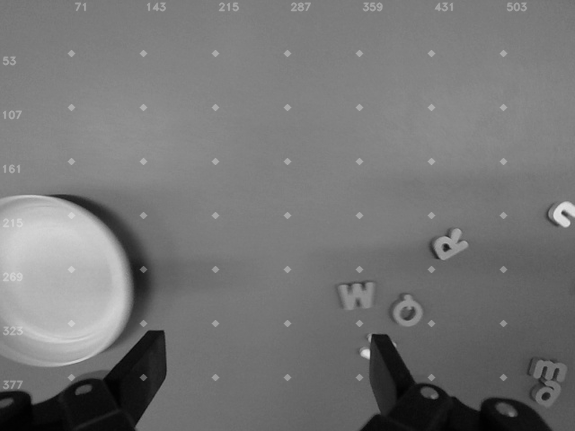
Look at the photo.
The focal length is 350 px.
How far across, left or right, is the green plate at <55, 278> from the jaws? left: 0.26 m
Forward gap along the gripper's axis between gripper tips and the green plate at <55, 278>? approx. 0.24 m
